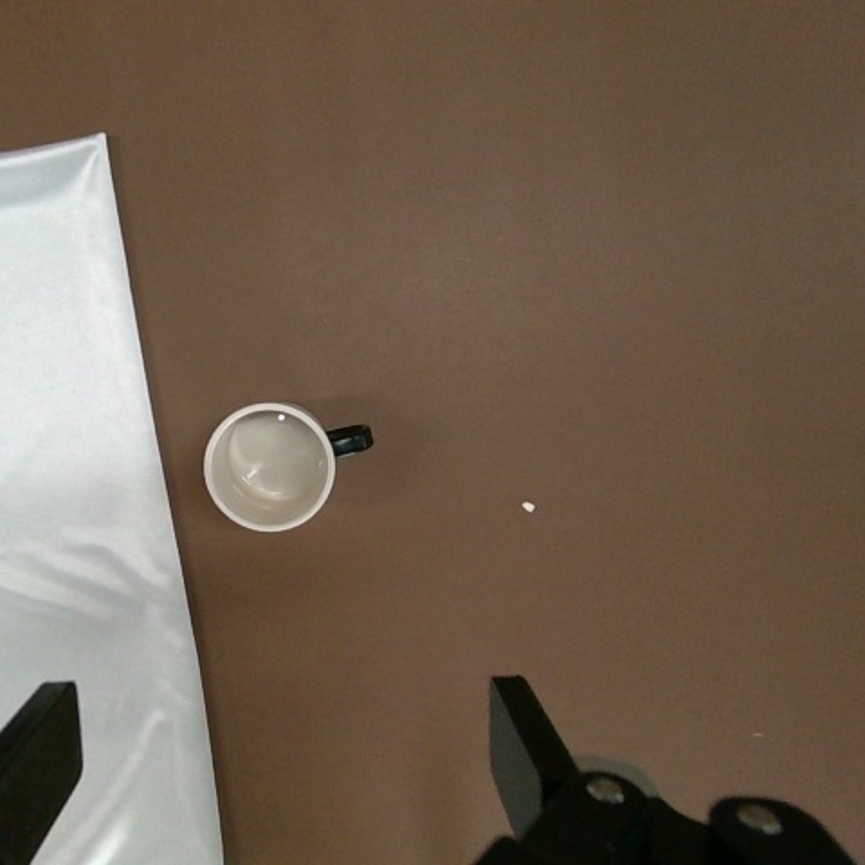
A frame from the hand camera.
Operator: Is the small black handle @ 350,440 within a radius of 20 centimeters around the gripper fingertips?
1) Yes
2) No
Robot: 2) No
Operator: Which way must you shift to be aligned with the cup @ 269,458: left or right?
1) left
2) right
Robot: 1) left
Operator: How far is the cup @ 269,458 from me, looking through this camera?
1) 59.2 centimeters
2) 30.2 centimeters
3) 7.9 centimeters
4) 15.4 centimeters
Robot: 1) 59.2 centimeters
